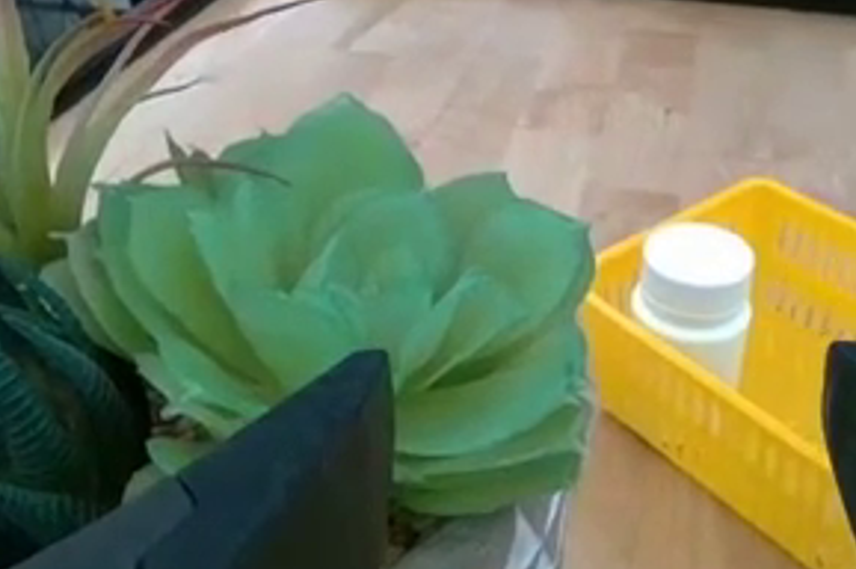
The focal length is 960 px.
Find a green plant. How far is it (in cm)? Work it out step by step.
Pixel: (241, 274)
Edges: (69, 248), (585, 343)
Apparent size = √((585 − 69)² + (343 − 248)²) = 525 px
Physical size ≈ 8.9 cm
Distance = focal length × physical size ÷ apparent size = 960 × 8.9 ÷ 525 = 16.3 cm
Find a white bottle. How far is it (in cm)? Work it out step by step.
Pixel: (700, 259)
Edges: (684, 351), (706, 225)
Apparent size = √((706 − 684)² + (351 − 225)²) = 128 px
Physical size ≈ 4.4 cm
Distance = focal length × physical size ÷ apparent size = 960 × 4.4 ÷ 128 = 33.0 cm
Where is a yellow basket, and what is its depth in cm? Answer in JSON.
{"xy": [845, 285], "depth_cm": 36.8}
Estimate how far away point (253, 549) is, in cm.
6.5
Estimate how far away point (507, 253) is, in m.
0.184
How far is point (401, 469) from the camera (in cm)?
14.5
